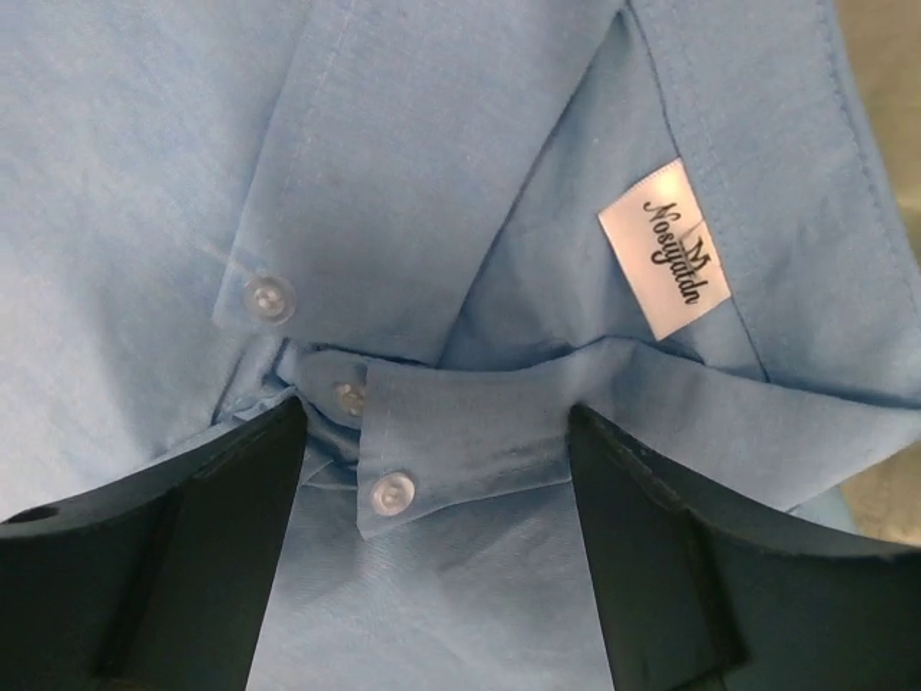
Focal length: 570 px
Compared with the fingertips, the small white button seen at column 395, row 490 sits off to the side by 0.9 centimeters to the left.
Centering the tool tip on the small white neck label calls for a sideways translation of 4.9 centimeters to the right.
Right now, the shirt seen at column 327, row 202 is 6.2 centimeters from the gripper tips.
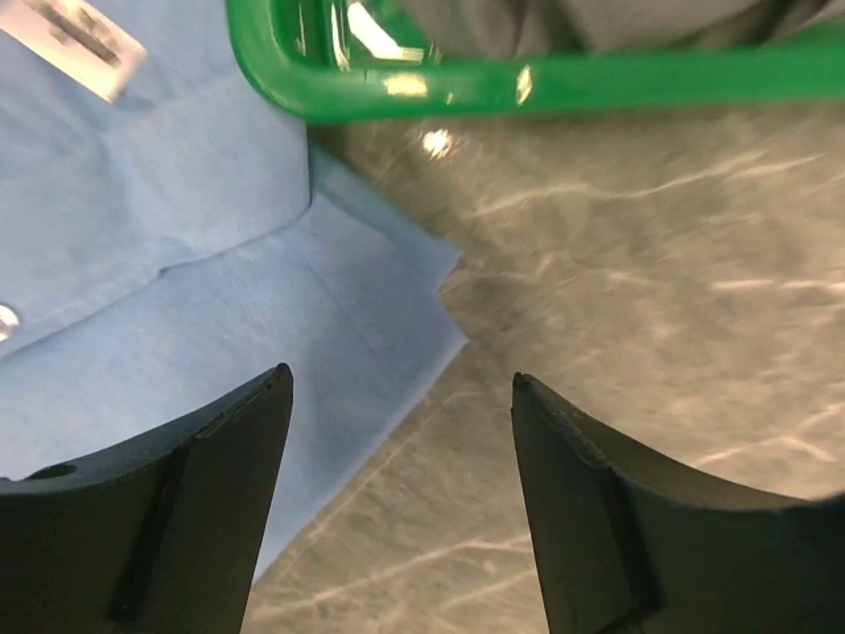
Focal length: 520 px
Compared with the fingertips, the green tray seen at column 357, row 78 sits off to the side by 0.8 centimeters to the left.
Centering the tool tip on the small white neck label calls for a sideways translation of 9.0 centimeters to the left.
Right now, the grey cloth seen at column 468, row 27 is 10.4 centimeters from the gripper tips.
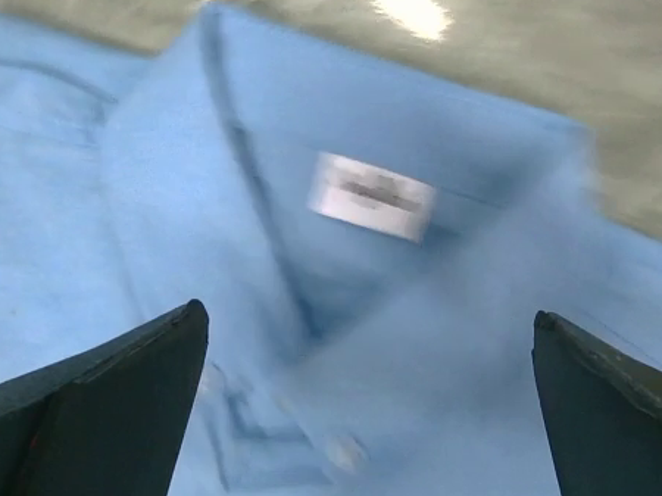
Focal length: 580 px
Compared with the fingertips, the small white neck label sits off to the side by 0.6 centimeters to the left.
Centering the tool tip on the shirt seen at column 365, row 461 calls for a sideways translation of 0.3 centimeters to the left.
